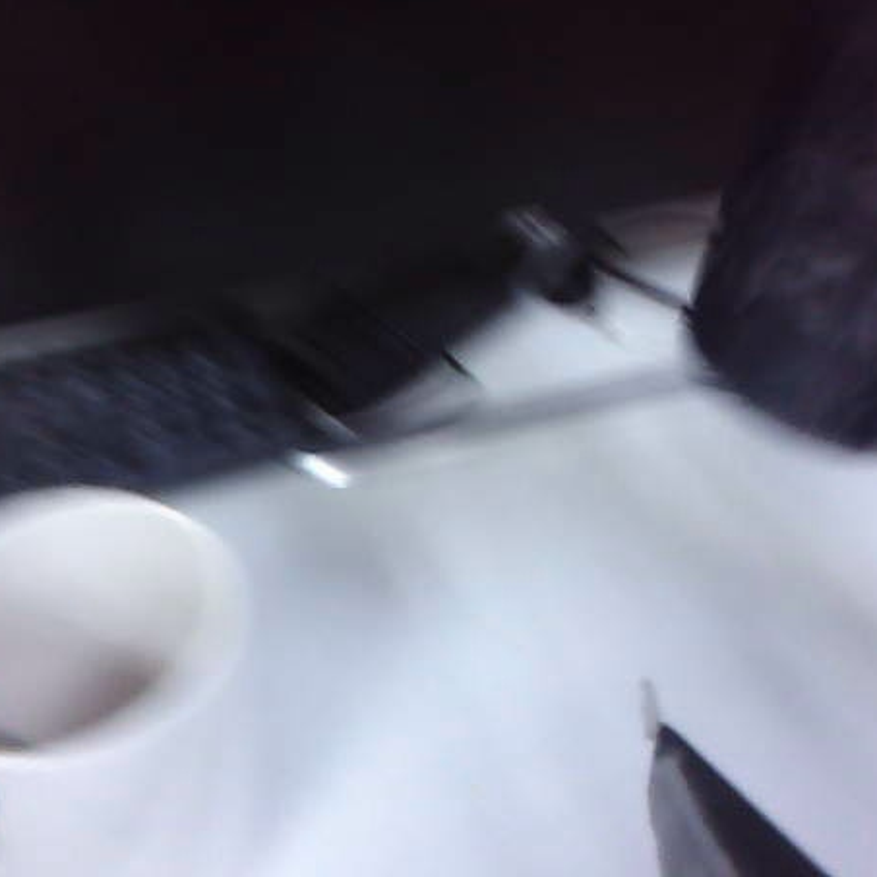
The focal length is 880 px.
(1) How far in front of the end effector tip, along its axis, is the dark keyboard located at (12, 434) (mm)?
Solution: Estimated 298 mm.
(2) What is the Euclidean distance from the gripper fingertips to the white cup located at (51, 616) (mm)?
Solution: approx 196 mm
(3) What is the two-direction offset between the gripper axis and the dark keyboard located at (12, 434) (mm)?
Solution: The sideways and vertical offset from the gripper's axis to the dark keyboard located at (12, 434) is 176 mm left and 133 mm down.
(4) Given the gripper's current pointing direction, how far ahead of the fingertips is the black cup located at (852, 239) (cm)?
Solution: The black cup located at (852, 239) is 10.6 cm ahead.
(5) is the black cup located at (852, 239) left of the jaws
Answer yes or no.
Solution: no
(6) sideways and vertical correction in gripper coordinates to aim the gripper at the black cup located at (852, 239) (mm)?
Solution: Aligning the claw with the black cup located at (852, 239) in the gripper frame takes 99 mm right and 25 mm up.
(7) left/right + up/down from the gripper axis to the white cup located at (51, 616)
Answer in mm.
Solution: Aligning the claw with the white cup located at (51, 616) in the end effector's frame takes 95 mm left and 102 mm down.
